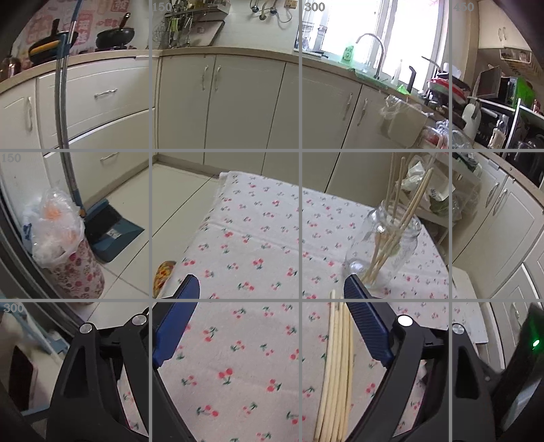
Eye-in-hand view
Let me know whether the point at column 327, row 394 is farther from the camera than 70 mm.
yes
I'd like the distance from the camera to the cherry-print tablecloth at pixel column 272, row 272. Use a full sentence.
From where the picture was taken, the cherry-print tablecloth at pixel column 272, row 272 is about 272 mm away.
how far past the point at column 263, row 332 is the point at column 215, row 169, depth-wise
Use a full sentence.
The point at column 215, row 169 sits deeper in the scene than the point at column 263, row 332, by 1026 mm.
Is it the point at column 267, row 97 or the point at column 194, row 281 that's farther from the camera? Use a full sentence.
Ranking the point at column 267, row 97 and the point at column 194, row 281 by depth, the farther comes out as the point at column 267, row 97.
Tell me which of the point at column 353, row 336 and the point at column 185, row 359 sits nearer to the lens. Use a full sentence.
Between the point at column 353, row 336 and the point at column 185, row 359, the lens is nearest to the point at column 185, row 359.
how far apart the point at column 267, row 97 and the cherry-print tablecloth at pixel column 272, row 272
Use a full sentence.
The vector from the point at column 267, row 97 to the cherry-print tablecloth at pixel column 272, row 272 has a length of 929 mm.
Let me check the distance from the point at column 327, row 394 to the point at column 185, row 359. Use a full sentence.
The Euclidean distance from the point at column 327, row 394 to the point at column 185, row 359 measures 147 mm.
